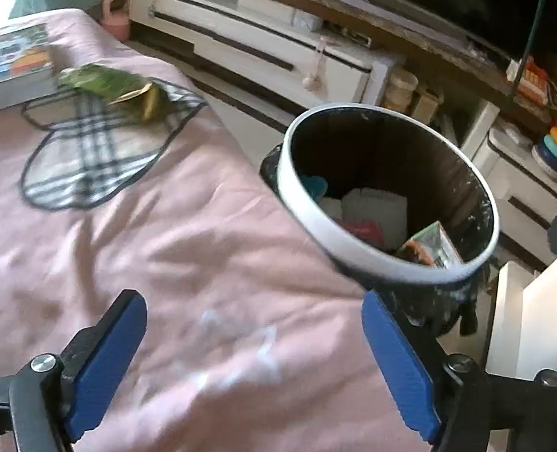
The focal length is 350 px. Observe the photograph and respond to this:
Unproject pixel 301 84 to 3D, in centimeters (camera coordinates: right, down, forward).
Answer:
(8.0, -46.8, 111.1)

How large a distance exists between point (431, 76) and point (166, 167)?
3.518 feet

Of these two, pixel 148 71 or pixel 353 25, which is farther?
pixel 353 25

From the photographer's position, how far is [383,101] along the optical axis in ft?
3.420

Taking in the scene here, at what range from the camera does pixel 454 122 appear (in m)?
1.142

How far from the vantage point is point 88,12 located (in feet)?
3.978

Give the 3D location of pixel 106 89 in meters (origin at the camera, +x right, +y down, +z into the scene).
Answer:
(-0.158, -0.126, 0.282)

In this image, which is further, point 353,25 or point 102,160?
point 353,25

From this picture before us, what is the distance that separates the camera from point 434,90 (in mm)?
1002

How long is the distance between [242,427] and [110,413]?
0.222 feet

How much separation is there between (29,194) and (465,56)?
44.19 inches

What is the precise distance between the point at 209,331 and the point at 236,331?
1.5cm

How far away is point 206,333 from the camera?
190mm

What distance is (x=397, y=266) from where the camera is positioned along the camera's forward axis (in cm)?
21.6

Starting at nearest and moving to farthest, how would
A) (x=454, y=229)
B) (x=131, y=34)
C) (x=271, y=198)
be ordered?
(x=271, y=198), (x=454, y=229), (x=131, y=34)

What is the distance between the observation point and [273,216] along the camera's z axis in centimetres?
24.1

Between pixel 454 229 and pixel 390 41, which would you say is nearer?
pixel 454 229

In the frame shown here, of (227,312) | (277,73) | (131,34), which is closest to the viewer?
(227,312)

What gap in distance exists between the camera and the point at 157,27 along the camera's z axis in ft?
4.253

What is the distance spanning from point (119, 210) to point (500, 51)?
3.831 feet

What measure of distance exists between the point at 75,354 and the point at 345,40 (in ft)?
3.940

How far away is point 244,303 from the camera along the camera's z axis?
0.686ft

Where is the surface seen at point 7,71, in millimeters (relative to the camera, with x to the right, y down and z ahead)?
(-286, -161, 265)
